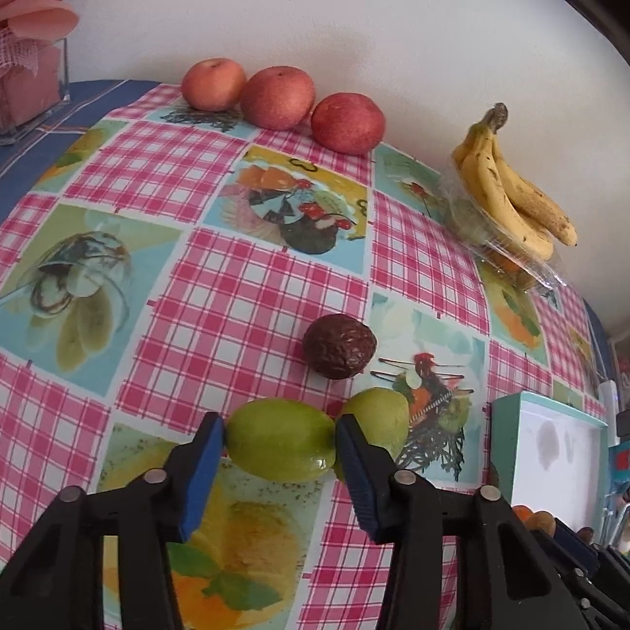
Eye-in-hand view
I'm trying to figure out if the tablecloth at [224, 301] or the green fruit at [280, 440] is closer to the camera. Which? The green fruit.
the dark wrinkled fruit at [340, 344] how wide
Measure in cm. 3.8 centimetres.
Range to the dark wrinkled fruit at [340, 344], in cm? 14.9 centimetres.
